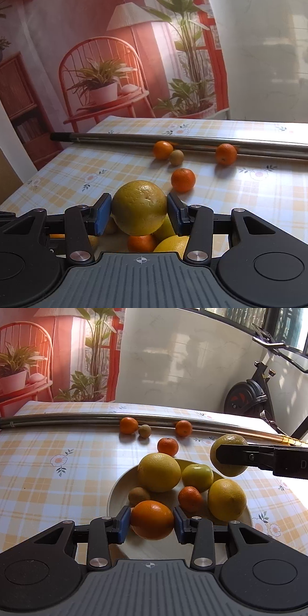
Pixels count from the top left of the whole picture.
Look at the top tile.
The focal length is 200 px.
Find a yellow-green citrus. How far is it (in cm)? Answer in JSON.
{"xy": [139, 208], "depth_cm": 12.1}
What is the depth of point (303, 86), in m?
0.931
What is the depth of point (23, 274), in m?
0.043
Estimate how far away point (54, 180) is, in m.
0.436
